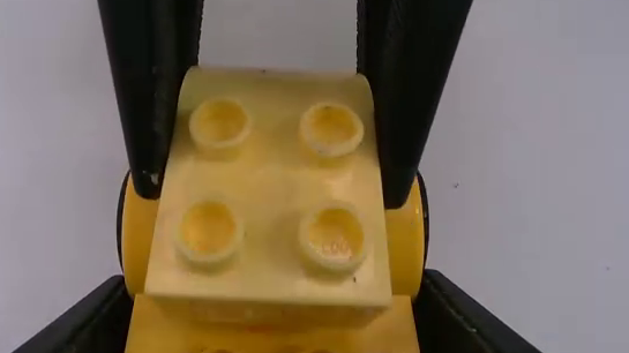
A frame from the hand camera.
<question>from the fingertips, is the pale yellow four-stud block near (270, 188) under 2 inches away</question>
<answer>yes</answer>
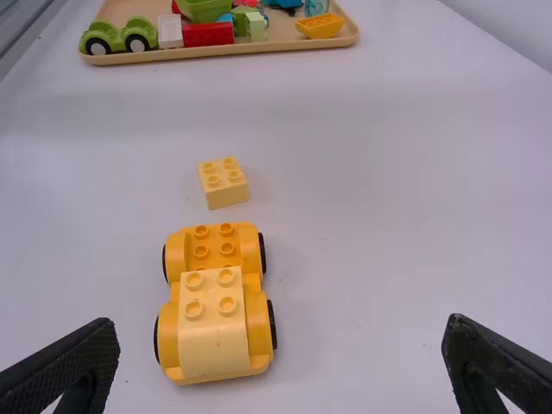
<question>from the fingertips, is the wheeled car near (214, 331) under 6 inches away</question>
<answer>yes</answer>
